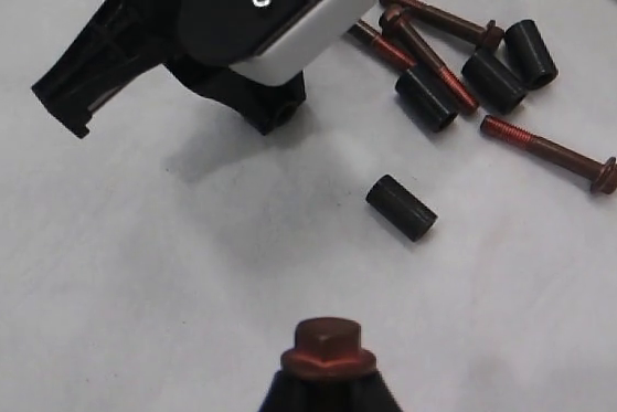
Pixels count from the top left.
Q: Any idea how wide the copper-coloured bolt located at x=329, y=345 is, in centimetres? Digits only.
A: 1.6
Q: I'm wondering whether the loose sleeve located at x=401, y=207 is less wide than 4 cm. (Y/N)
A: Y
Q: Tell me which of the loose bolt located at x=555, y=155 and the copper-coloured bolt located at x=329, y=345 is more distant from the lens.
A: loose bolt
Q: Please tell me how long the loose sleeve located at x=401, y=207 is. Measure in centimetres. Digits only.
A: 3.5
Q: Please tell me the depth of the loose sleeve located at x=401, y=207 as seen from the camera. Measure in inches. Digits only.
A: 10.4
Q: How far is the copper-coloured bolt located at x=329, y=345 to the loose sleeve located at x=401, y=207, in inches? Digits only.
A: 6.7
